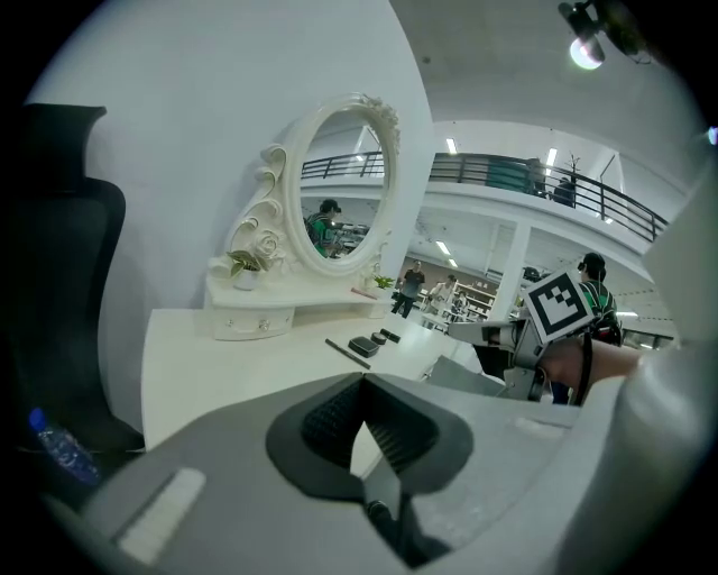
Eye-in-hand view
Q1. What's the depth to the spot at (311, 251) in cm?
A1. About 47.9 cm.

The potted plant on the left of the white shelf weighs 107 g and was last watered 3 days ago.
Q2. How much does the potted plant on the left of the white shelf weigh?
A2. The potted plant weighs 107 g.

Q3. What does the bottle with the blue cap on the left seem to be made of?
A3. Clear plastic

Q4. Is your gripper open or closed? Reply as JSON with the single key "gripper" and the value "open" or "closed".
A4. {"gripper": "closed"}

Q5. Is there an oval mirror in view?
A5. Yes, there is.

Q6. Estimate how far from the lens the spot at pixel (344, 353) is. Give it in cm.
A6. About 38.0 cm.

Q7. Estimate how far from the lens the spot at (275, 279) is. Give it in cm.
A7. About 43.2 cm.

